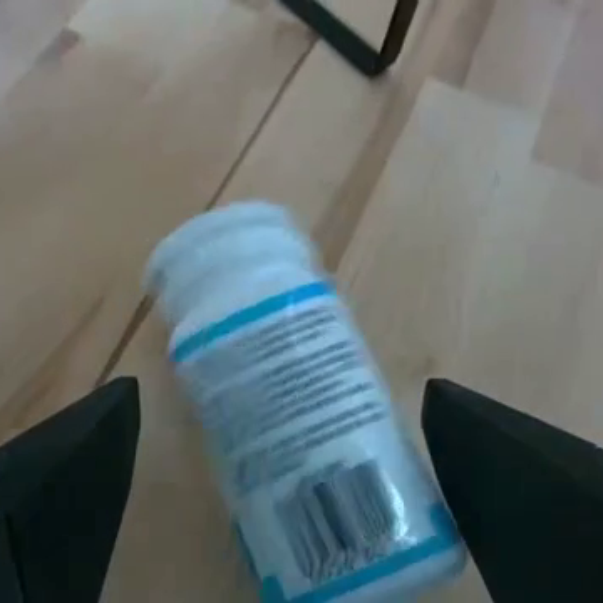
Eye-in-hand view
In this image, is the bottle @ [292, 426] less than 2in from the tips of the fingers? Yes.
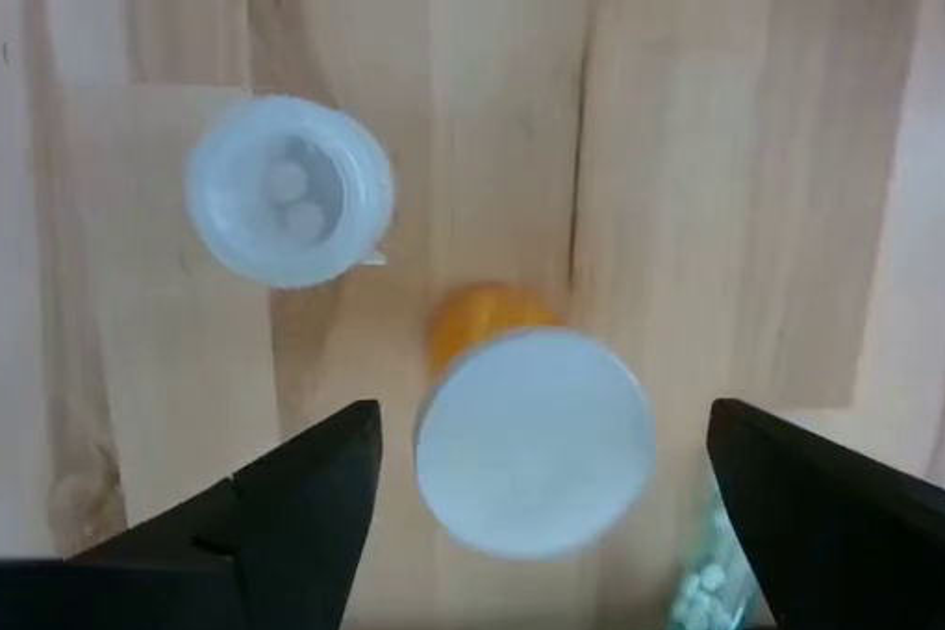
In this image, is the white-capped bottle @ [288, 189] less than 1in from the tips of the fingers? No.
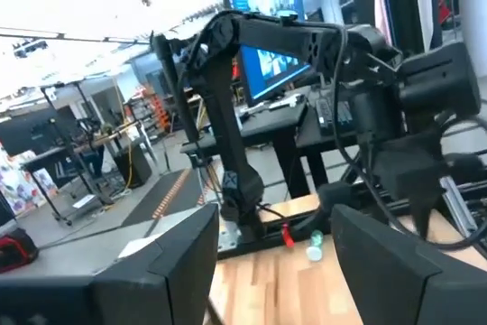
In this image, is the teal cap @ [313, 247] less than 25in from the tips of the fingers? Yes.
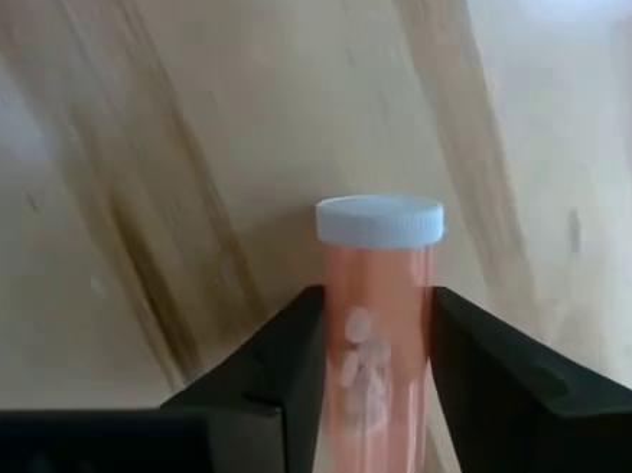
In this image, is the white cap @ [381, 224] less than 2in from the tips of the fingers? Yes.
